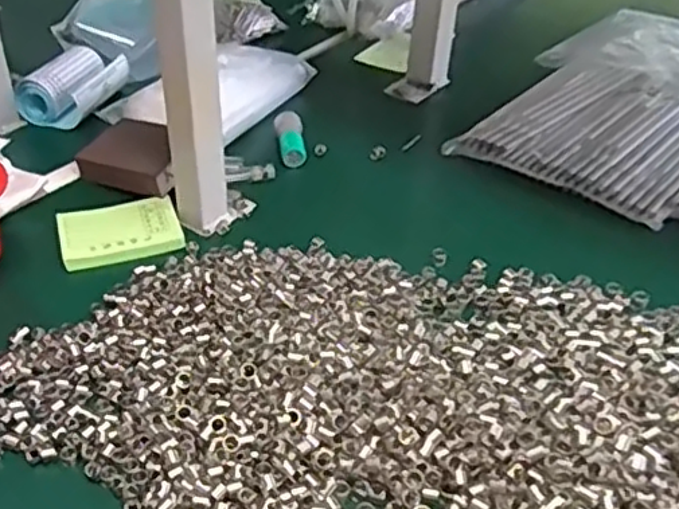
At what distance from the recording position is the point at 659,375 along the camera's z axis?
0.498 metres

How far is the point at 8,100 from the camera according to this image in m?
0.780

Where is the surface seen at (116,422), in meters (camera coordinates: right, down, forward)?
(-0.134, 0.101, 0.443)

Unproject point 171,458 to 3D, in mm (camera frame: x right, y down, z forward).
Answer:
(-94, 115, 416)

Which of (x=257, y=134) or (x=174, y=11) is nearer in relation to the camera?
(x=174, y=11)

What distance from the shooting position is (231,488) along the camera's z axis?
0.404 metres

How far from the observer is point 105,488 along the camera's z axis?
411mm

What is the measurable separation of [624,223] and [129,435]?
421 mm

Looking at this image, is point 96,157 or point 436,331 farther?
point 96,157

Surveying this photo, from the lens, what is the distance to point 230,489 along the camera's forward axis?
40.3 cm

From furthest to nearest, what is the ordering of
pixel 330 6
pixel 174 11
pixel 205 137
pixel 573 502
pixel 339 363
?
pixel 330 6 → pixel 205 137 → pixel 174 11 → pixel 339 363 → pixel 573 502

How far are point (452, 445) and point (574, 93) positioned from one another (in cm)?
46.2

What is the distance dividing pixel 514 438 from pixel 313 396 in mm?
109

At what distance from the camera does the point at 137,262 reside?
0.583 meters

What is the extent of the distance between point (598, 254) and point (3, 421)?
0.439 m

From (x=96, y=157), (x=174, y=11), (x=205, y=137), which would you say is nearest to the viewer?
(x=174, y=11)

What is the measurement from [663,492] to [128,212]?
424 mm

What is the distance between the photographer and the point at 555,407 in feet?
1.520

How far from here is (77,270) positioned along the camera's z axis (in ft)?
1.893

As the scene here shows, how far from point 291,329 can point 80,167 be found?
30.8cm

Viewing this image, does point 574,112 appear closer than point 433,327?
No

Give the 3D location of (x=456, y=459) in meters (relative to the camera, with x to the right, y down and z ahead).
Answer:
(0.061, 0.112, 0.427)

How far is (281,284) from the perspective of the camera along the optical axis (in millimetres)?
544
